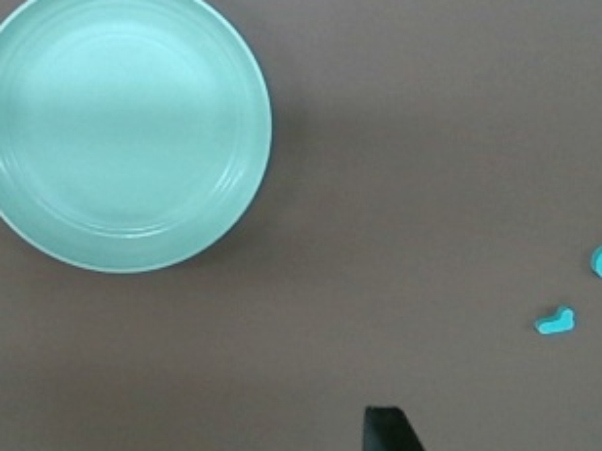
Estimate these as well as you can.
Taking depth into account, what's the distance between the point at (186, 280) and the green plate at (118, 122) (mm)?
125 mm.
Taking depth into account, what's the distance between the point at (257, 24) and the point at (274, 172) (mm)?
102 mm.
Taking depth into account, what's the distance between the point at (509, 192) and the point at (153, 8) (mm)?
276 mm.
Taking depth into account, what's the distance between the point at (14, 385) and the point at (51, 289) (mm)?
82 mm.
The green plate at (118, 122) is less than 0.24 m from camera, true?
No.
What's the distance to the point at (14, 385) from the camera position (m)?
0.553 m.
